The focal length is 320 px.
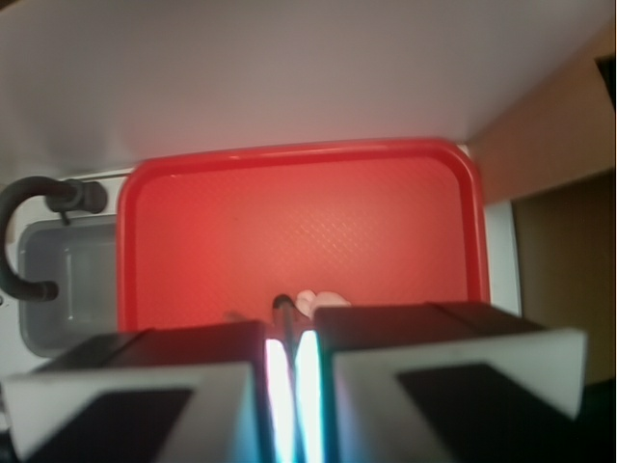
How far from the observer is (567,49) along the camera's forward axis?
0.185m

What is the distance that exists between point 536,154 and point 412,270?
0.156 metres

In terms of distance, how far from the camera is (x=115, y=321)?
14.84 inches

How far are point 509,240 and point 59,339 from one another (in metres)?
0.550

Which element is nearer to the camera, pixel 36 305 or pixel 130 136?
pixel 130 136

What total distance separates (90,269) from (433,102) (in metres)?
0.421

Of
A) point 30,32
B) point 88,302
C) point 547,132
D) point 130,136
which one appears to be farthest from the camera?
point 88,302

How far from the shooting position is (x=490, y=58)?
20.8 centimetres

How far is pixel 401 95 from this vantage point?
10.08 inches

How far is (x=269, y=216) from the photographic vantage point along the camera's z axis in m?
0.359

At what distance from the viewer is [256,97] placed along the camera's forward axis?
10.01 inches

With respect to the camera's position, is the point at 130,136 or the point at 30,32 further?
the point at 130,136

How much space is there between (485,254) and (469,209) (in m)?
0.049

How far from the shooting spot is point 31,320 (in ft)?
1.267

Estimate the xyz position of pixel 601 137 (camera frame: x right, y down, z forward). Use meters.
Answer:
(0.195, -0.062, 0.179)

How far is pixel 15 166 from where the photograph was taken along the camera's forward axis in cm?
34.7

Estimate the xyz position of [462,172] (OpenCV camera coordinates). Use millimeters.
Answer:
(180, -68, 332)

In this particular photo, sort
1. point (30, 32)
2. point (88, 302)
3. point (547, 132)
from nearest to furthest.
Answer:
1. point (30, 32)
2. point (547, 132)
3. point (88, 302)

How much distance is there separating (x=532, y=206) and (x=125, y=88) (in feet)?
1.261

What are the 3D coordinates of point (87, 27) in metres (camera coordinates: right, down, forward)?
(-0.118, -0.119, 0.167)

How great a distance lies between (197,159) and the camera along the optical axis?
361 millimetres

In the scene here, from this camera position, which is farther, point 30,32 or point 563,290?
point 563,290

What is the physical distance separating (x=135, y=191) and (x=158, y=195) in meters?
0.027
